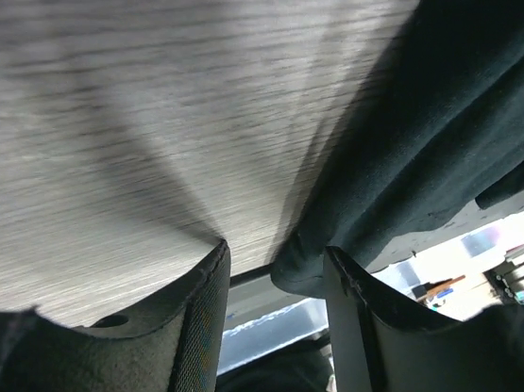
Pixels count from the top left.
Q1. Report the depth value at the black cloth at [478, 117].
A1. It's roughly 10.2 cm from the lens.

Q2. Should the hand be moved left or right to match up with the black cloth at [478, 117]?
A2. That's right.

